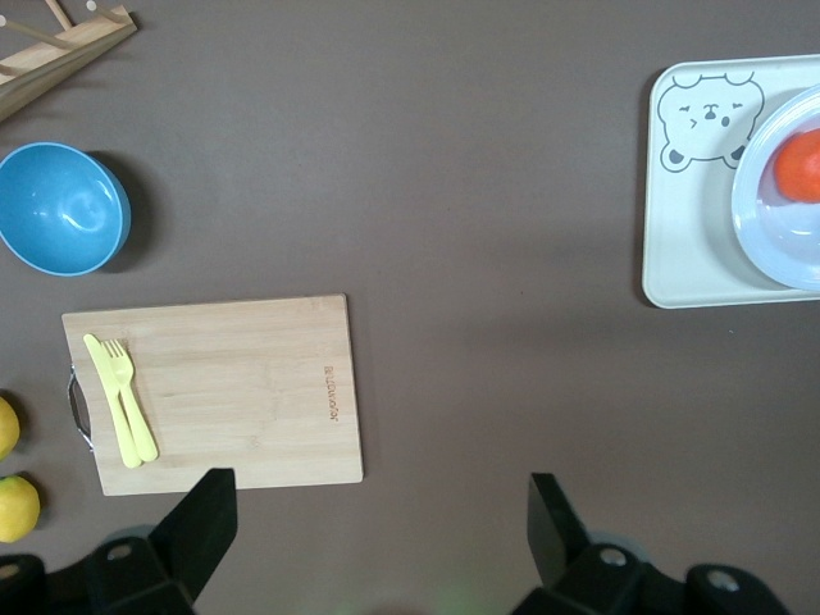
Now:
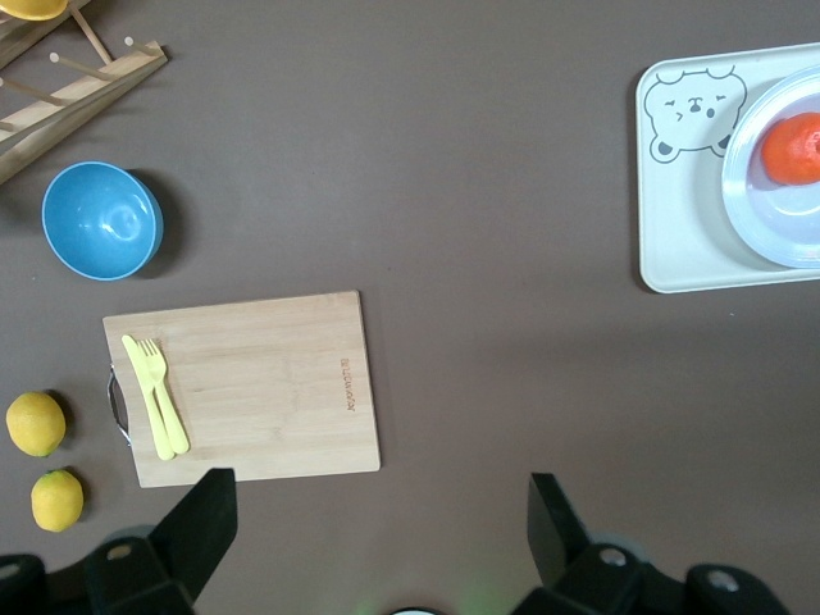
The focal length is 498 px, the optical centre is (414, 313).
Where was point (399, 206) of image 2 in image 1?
[392, 206]
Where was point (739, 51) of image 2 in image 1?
[760, 57]
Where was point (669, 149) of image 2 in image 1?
[680, 157]
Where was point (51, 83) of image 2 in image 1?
[2, 49]
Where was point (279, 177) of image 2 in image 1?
[262, 168]
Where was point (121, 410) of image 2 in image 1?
[82, 414]
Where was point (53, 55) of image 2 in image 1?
[1, 18]
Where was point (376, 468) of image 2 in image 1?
[358, 479]
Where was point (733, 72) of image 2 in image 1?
[752, 79]
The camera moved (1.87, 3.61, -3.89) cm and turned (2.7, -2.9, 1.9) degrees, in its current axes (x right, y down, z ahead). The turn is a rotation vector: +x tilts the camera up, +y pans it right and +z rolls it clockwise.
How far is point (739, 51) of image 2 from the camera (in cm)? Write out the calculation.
In image 1: (760, 57)
Lens distortion: small
Corrected for the turn = (760, 57) rotated by (-2.7, 2.9, -1.9) degrees = (781, 66)
Disparity in x = 781 - 739 = 42 px
Pixels from centre = 781 - 414 = 367 px
Depth = (focal length · move right - pixels from centre · move ahead) / disparity = (498 · 1.87 - 367 · (-3.89)) / 42 = (931.26 - (-1427.63)) / 42 = 2358.89 / 42 = 56.2 cm
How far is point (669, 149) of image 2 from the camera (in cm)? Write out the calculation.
In image 1: (680, 157)
Lens distortion: small
Corrected for the turn = (680, 157) rotated by (-2.7, 2.9, -1.9) degrees = (704, 169)
Disparity in x = 704 - 669 = 35 px
Pixels from centre = 704 - 414 = 290 px
Depth = (focal length · move right - pixels from centre · move ahead) / disparity = (498 · 1.87 - 290 · (-3.89)) / 35 = (931.26 - (-1128.1)) / 35 = 2059.36 / 35 = 58.8 cm
